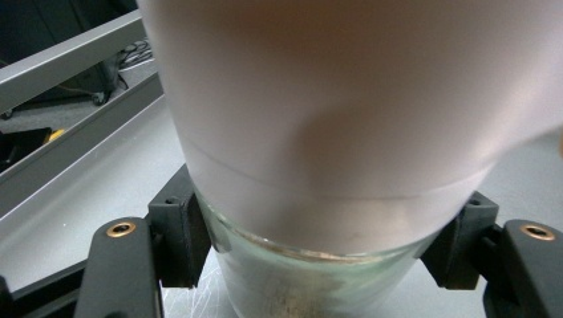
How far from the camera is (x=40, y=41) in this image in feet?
3.748

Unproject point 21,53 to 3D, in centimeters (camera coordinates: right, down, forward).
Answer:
(-104.8, -42.7, 115.5)

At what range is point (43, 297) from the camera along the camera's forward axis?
0.201 ft

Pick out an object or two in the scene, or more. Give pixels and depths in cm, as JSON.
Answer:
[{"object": "white-capped jar", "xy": [332, 164], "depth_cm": 4.4}]

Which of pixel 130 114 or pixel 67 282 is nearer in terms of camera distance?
pixel 67 282

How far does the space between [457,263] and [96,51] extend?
0.224 metres

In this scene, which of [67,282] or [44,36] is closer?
[67,282]

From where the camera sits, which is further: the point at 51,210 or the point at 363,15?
the point at 51,210

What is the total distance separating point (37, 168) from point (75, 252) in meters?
0.062

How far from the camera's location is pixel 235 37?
36 millimetres

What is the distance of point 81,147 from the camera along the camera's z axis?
19.1 centimetres

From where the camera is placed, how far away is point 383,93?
0.037m

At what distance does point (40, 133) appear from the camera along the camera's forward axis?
118.8 cm

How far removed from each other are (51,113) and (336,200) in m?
1.654

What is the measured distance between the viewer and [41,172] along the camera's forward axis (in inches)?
6.76

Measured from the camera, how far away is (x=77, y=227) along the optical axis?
0.161 meters

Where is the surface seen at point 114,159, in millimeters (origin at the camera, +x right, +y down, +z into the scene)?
(-116, 0, 199)
